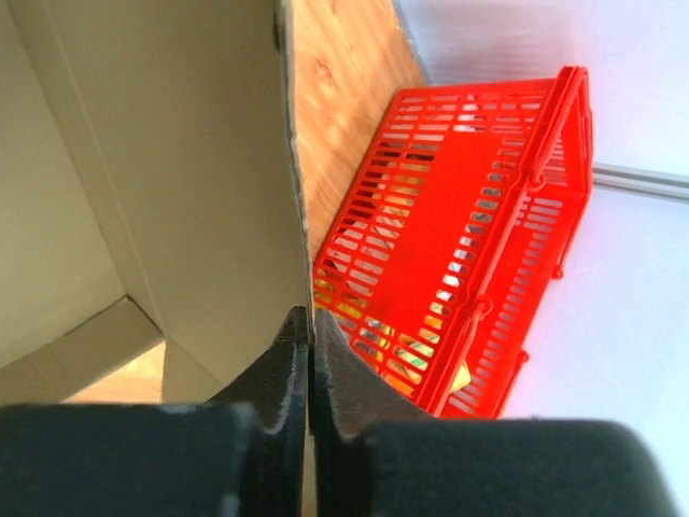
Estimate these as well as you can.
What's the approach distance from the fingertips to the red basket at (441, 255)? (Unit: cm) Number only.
25.3
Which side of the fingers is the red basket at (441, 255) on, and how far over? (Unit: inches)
right 5.6
